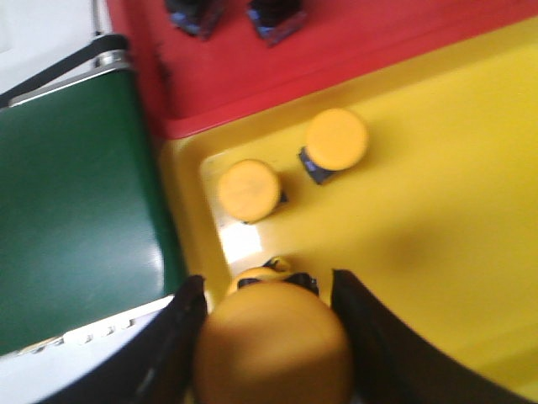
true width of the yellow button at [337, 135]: 1.4 inches
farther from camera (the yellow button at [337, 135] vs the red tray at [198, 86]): the red tray
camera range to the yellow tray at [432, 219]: 12.4 inches
